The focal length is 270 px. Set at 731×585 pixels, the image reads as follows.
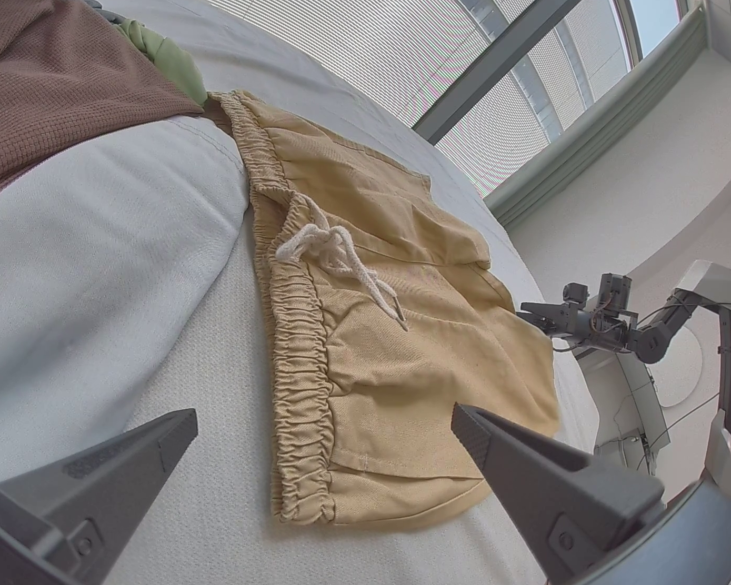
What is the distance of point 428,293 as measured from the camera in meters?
0.263

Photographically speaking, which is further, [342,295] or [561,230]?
[561,230]

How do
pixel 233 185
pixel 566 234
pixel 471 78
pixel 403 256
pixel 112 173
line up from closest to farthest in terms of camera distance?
pixel 112 173
pixel 233 185
pixel 403 256
pixel 471 78
pixel 566 234

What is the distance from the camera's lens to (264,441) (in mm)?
115

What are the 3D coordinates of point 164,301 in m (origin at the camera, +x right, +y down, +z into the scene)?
(-0.088, 0.005, 0.101)

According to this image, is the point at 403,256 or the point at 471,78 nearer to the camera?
the point at 403,256

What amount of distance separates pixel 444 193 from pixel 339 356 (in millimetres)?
657

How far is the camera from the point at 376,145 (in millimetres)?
490

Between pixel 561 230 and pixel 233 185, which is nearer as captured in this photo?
pixel 233 185

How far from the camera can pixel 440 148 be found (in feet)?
4.652

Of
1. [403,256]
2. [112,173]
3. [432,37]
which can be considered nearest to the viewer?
[112,173]

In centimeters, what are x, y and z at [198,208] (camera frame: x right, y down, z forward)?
(-8.8, -4.5, 12.5)

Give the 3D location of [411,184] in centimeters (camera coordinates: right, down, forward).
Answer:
(8.9, -19.8, 48.7)

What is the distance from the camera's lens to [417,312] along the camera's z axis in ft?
0.783

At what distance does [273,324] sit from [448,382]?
138 mm

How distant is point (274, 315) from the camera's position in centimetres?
14.3

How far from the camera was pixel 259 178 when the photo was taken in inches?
6.75

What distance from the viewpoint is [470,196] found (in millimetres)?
1054

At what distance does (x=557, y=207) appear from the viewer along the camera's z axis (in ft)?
5.910

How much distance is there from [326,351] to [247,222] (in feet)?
0.335

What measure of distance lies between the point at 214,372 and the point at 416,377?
12.6 cm

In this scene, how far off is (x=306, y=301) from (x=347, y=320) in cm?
2.8

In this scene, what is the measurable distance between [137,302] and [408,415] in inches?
6.51
